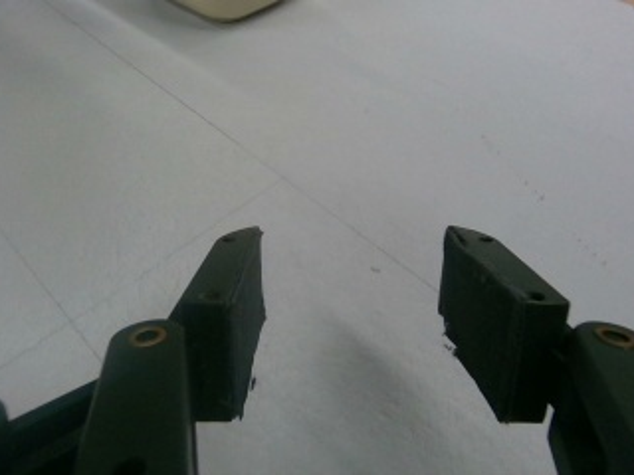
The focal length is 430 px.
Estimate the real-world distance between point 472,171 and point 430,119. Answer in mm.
It's about 37 mm.
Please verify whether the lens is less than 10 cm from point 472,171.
No.
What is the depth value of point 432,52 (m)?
About 0.246 m from the camera.
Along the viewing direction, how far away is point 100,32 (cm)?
Close to 23.7 cm.
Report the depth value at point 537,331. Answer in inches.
Depth: 2.7 in.
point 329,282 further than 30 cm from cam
No.
